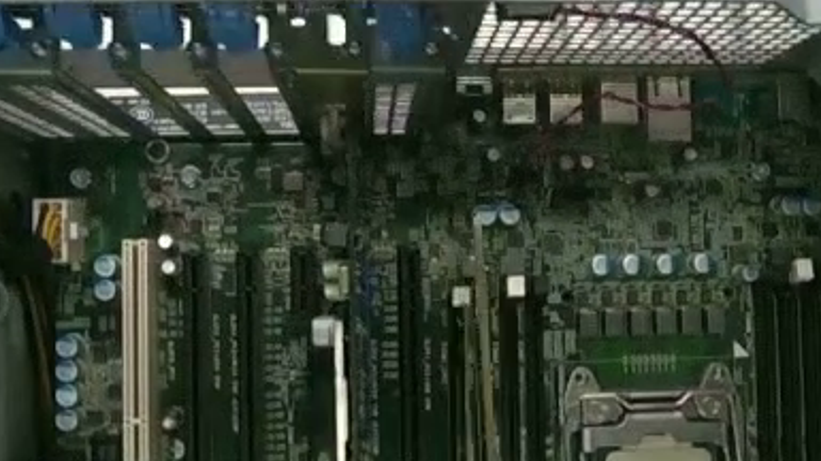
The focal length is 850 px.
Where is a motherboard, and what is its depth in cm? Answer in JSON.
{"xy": [312, 374], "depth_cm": 25.9}
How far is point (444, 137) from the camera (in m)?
0.336
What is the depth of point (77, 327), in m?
0.320
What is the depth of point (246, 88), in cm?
24.9
